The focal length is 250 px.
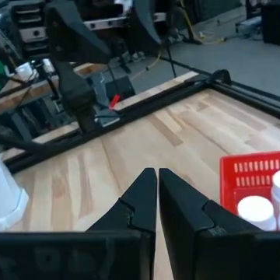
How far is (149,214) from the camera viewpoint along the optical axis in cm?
6.7

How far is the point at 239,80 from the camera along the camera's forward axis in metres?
2.778

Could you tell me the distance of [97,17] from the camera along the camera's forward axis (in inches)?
10.82

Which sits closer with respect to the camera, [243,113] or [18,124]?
[243,113]

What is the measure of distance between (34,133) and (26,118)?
131 mm

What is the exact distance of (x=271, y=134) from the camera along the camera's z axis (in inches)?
19.00

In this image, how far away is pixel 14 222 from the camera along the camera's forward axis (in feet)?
1.640

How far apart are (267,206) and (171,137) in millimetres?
333

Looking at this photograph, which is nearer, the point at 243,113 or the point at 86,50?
the point at 86,50

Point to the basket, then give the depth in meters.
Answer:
[250,182], 0.384 meters

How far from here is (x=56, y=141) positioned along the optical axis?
738mm

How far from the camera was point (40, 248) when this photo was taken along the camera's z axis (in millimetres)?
34

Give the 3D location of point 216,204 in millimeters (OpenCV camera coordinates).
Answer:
(22, 19, 73)

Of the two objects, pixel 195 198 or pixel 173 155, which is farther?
pixel 173 155

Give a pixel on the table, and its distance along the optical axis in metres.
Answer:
(131,155), 0.574 metres

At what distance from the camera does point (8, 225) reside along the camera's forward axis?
1.613ft

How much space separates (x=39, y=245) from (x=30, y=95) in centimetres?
172.6

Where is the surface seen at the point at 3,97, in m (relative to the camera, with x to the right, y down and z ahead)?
(-0.898, -0.279, 1.649)
